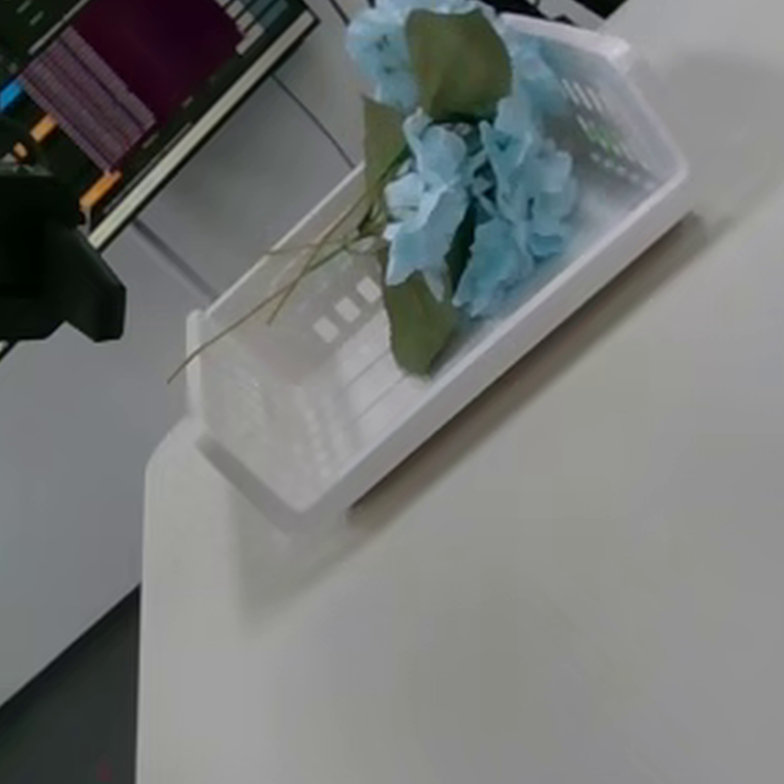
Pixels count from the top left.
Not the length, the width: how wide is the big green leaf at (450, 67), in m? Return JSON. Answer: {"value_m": 0.064}
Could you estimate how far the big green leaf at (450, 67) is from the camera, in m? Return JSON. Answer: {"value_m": 0.704}
